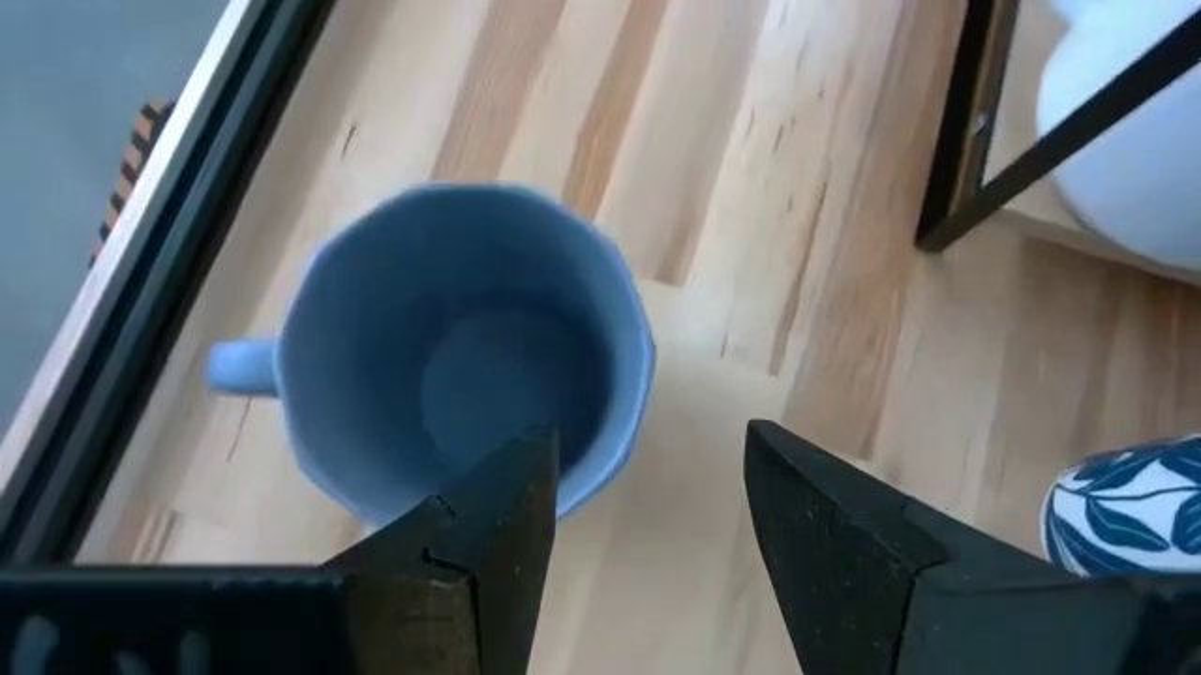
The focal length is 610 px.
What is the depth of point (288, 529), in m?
0.224
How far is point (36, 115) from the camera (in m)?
1.132
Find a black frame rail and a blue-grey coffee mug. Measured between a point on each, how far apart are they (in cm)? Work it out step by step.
Black frame rail: at (169, 282), depth ≈ 22.7 cm
Blue-grey coffee mug: at (460, 357), depth ≈ 19.0 cm
Offset in the image plane ≈ 12.2 cm
Depth offset = 22.7 − 19.0 = 3.7 cm
Distance = √(offset in the image plane² + depth offset²) = √(12.2² + 3.7²) = 12.7 cm
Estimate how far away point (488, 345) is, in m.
0.191
